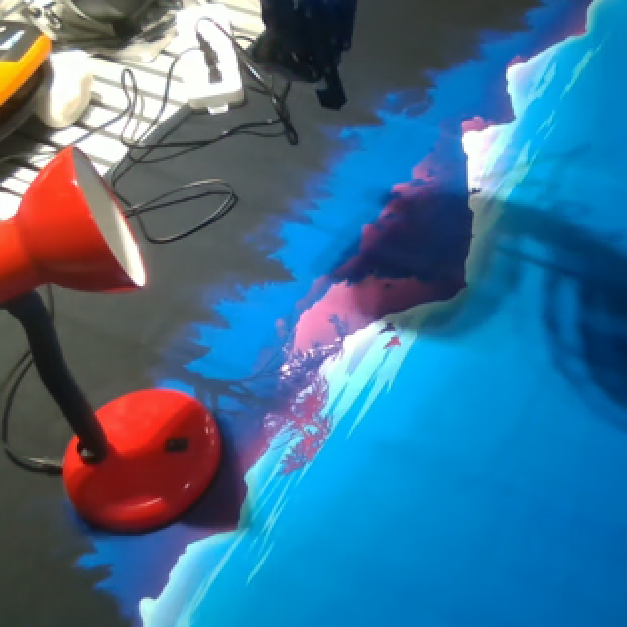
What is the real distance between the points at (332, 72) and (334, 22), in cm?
4.7
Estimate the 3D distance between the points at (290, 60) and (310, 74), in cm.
2.9
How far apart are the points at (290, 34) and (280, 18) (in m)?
0.02
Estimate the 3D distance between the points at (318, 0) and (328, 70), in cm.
6.1
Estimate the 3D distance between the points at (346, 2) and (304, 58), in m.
0.06
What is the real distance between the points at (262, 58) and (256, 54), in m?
0.006
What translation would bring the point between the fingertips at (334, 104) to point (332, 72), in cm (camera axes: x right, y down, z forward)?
0.1, -2.4, -2.4
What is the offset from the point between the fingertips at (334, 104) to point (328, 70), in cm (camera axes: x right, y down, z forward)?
-0.1, -2.2, -3.8
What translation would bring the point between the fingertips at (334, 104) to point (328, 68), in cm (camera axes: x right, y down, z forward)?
0.0, -2.4, -3.8
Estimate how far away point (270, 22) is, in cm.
75.1
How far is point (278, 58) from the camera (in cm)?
74.9
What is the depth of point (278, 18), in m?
0.74
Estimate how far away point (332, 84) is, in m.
0.82
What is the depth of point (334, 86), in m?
0.82
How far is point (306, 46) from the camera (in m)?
0.79
